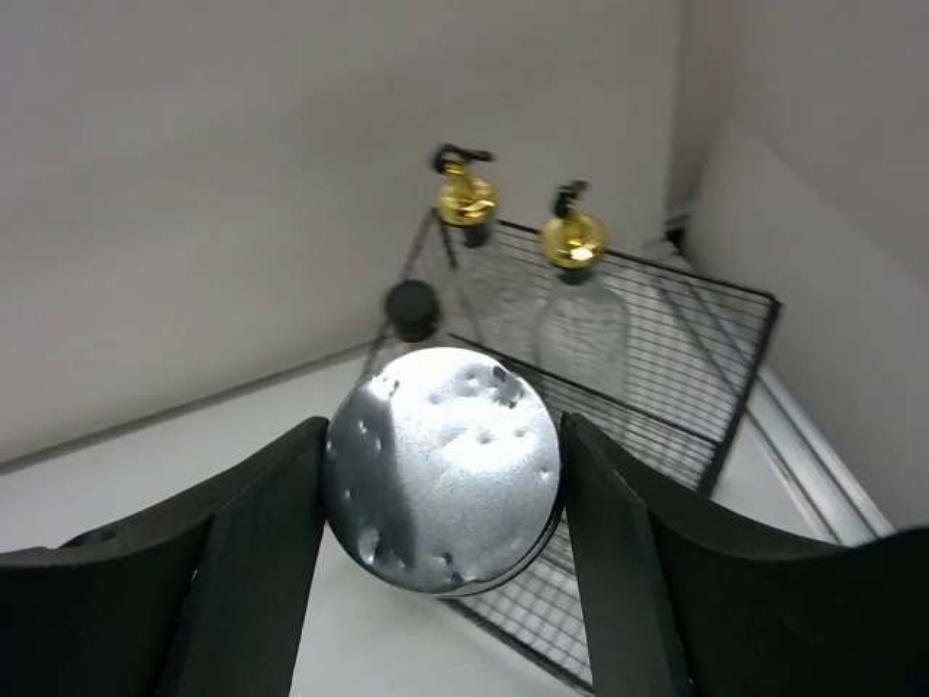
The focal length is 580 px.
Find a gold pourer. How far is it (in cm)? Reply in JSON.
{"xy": [575, 238], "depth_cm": 30.7}
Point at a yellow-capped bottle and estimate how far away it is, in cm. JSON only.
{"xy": [582, 333], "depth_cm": 36.3}
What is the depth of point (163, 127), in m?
0.47
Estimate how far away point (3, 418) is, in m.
0.66
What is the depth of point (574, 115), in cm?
55.7
